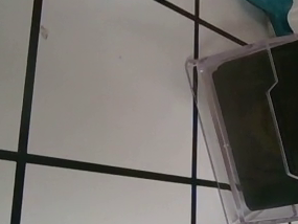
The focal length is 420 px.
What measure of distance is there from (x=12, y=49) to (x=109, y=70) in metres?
0.05

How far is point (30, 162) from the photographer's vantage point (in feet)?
0.57

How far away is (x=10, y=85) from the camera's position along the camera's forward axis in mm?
175

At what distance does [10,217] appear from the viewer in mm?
163

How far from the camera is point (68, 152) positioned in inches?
7.28

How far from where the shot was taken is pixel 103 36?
8.25 inches

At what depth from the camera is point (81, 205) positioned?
0.18 metres

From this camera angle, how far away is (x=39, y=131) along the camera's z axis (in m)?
0.18

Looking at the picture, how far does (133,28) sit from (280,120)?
0.09m

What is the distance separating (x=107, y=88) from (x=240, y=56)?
80 mm

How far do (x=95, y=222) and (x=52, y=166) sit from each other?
0.03m

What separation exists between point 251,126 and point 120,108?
0.247 ft

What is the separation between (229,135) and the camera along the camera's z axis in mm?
238

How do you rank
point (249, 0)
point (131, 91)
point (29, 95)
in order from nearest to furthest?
1. point (29, 95)
2. point (131, 91)
3. point (249, 0)

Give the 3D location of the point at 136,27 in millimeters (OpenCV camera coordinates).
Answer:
(-6, -44, 225)

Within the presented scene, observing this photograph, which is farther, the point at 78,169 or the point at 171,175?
the point at 171,175

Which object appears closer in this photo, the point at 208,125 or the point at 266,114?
the point at 266,114

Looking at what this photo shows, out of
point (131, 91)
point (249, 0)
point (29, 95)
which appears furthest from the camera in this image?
point (249, 0)

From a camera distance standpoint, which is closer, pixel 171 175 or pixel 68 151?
pixel 68 151

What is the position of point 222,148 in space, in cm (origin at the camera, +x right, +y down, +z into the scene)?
(4.4, 2.2, 24.6)

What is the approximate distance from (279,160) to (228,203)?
0.04 m

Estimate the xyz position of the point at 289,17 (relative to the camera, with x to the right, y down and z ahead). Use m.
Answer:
(0.116, -0.078, 0.338)

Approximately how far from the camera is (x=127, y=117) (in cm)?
21.0
